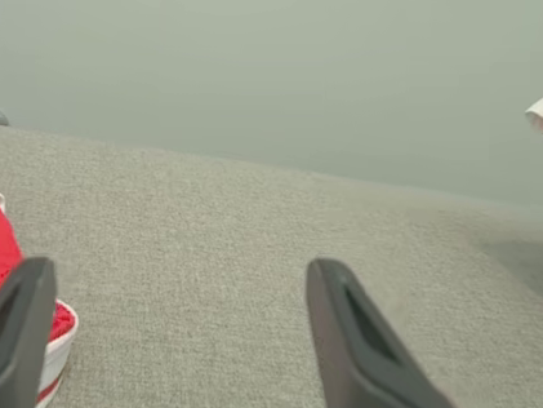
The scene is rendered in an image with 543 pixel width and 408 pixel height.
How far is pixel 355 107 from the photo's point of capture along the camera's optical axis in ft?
2.42

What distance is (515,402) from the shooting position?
0.28 metres

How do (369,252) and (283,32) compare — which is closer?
(369,252)

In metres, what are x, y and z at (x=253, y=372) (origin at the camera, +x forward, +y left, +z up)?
(0.242, 0.007, -0.065)

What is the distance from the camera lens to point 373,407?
78mm

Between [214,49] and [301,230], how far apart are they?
0.38 metres

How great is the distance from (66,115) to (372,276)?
0.47m

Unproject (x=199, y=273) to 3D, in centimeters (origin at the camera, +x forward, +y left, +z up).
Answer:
(28.9, 3.3, -3.2)

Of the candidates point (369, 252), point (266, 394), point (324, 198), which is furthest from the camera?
point (324, 198)

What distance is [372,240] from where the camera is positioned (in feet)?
1.22

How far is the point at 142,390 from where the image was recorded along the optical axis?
0.22 meters

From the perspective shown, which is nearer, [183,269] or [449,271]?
[183,269]

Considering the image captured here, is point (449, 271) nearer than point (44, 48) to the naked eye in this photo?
Yes

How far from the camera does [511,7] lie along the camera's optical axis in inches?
28.05

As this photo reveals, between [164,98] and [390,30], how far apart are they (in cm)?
24.5

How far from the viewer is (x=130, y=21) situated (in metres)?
0.65

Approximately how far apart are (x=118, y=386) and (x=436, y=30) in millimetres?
595

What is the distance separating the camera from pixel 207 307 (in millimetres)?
267

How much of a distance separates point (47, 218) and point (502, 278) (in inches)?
9.88

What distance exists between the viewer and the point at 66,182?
1.098ft

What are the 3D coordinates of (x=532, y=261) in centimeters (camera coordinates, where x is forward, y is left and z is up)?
(41.2, -15.4, -3.6)

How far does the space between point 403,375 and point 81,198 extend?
0.27 m

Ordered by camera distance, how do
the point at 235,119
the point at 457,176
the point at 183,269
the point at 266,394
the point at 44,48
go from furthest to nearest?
the point at 457,176 → the point at 235,119 → the point at 44,48 → the point at 183,269 → the point at 266,394
